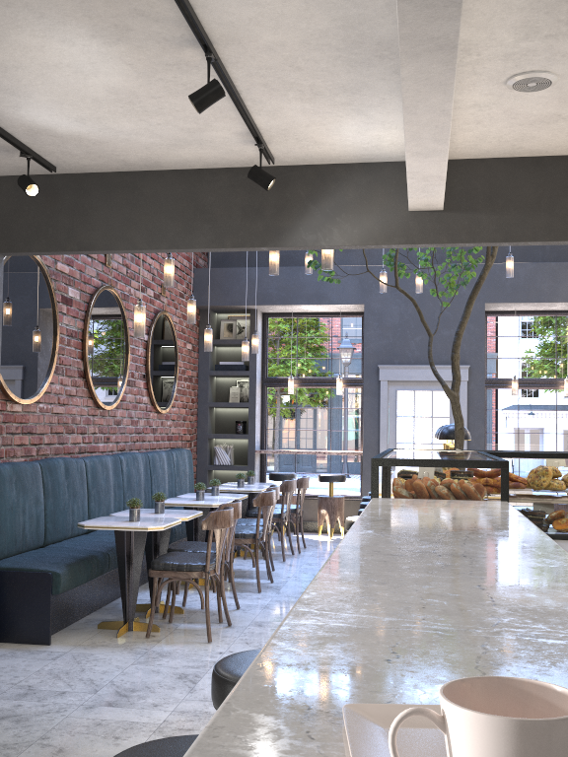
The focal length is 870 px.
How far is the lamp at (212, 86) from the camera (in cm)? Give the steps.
Endpoints: (212, 56), (191, 102)
Real size ~ 21.3 cm
Size in pixels = sqrt((212 - 191)**2 + (102 - 56)**2) = 51 px
Depth = focal length * real size / size in pixels = 870 * 21.3 / 51 = 363.4 cm
